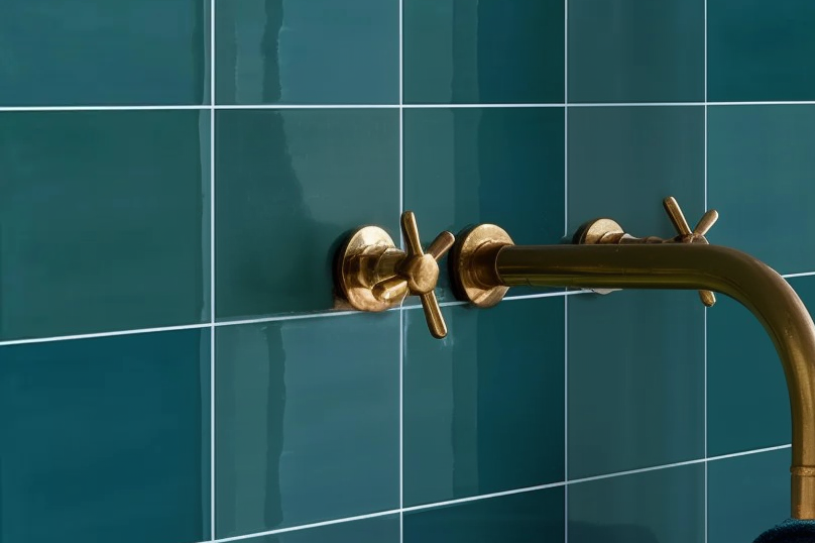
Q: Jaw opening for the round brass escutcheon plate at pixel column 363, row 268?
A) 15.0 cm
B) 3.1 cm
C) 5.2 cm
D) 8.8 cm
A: C
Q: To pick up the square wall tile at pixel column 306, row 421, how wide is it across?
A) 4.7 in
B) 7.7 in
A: A
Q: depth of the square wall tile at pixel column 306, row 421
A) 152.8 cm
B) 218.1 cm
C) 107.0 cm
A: A
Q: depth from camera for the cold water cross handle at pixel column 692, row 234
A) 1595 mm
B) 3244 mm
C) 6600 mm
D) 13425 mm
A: A
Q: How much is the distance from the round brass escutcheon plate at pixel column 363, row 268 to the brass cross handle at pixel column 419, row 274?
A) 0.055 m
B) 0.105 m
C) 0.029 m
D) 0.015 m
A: A
